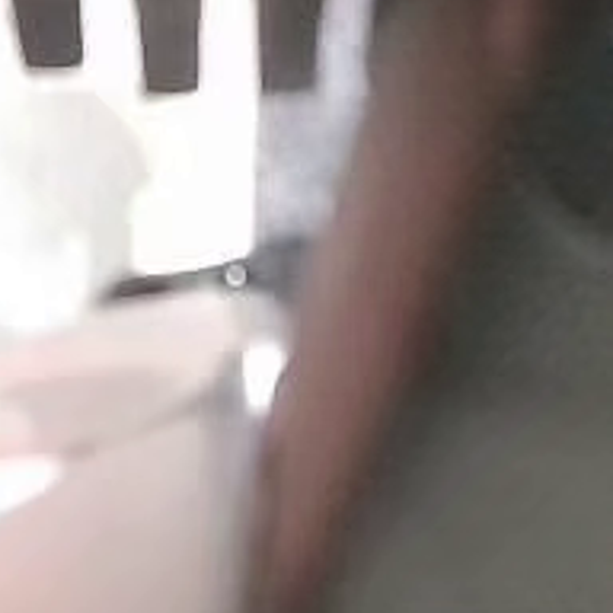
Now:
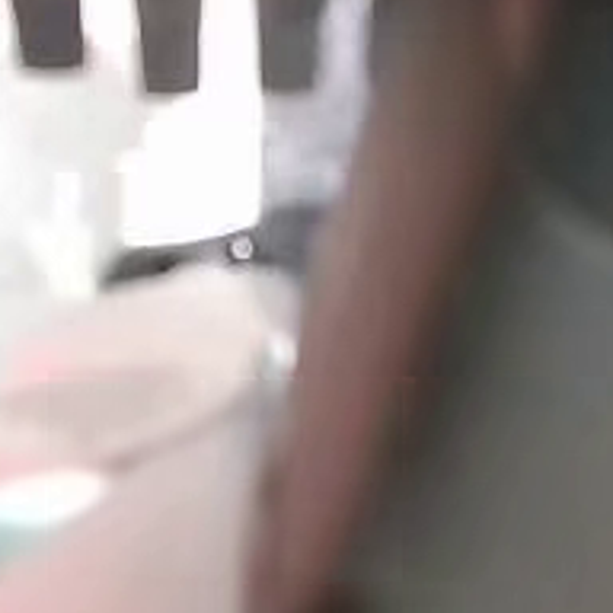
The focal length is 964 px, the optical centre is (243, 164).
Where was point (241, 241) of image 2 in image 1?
[234, 269]
